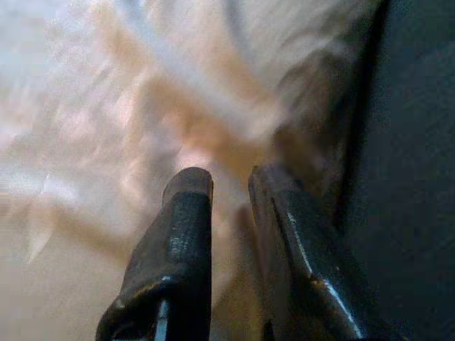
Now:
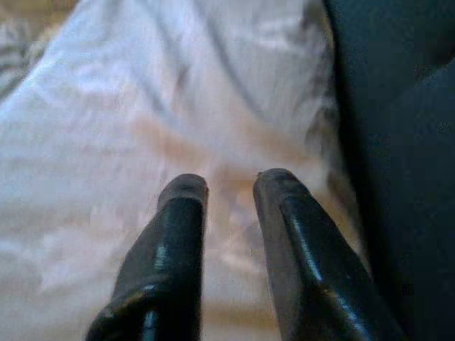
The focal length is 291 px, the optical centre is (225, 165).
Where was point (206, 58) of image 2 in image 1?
out of view
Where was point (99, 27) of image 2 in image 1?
out of view
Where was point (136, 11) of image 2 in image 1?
out of view
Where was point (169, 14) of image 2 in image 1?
out of view
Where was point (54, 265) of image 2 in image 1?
out of view
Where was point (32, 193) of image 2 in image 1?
out of view
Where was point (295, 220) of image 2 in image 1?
on the gripper
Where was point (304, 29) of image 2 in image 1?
out of view
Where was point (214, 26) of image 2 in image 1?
out of view
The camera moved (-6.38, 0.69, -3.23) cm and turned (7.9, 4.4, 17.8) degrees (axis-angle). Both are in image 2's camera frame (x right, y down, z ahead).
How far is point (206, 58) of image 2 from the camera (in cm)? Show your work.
In image 1: out of view, so can't triangulate
Depth by eye ≈ 29.1 cm
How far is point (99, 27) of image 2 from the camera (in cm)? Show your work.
In image 1: out of view, so can't triangulate
Depth by eye ≈ 31.7 cm
